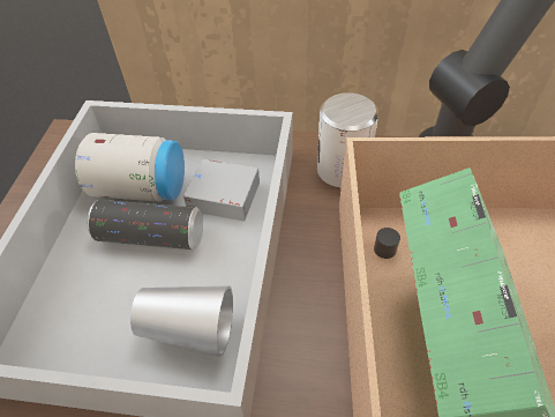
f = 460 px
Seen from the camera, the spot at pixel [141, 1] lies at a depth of 36.0 inches.
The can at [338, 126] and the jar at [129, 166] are 10.4 inches apart.
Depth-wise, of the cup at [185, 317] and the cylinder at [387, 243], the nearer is the cup.
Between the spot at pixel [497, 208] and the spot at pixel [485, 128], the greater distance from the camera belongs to the spot at pixel [485, 128].
